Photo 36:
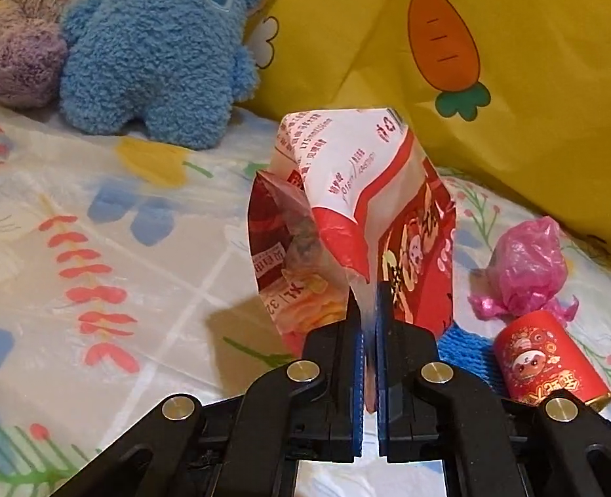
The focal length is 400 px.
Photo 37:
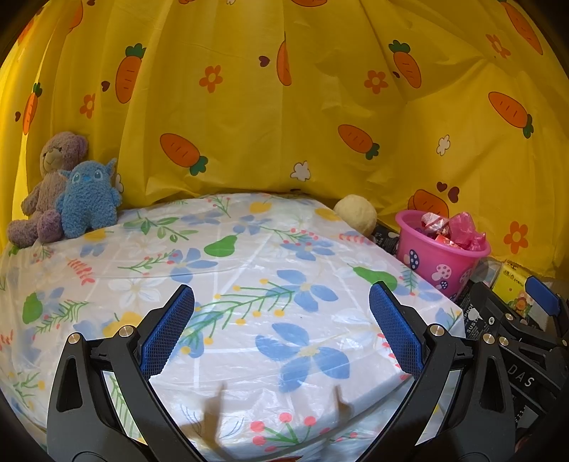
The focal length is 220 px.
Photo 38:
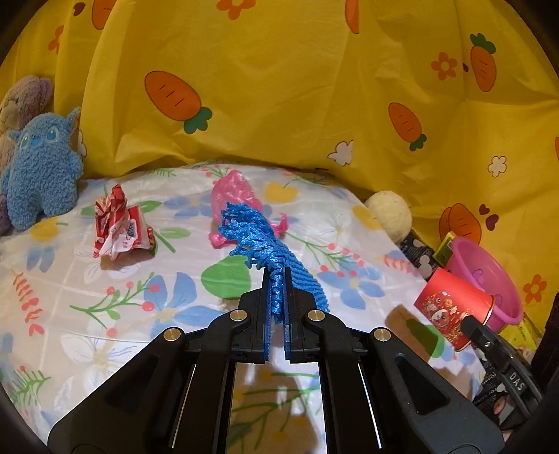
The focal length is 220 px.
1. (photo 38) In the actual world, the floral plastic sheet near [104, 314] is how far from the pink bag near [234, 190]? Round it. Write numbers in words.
eight inches
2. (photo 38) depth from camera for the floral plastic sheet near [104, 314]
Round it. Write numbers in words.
six inches
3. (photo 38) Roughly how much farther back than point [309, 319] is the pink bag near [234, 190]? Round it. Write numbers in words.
seven inches
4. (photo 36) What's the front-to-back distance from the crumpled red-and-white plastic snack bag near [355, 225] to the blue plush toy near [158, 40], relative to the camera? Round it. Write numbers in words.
seven inches
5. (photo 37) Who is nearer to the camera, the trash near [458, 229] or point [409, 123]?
the trash near [458, 229]
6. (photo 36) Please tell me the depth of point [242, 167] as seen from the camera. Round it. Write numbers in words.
thirteen inches
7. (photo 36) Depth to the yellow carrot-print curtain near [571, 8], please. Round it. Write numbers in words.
twelve inches
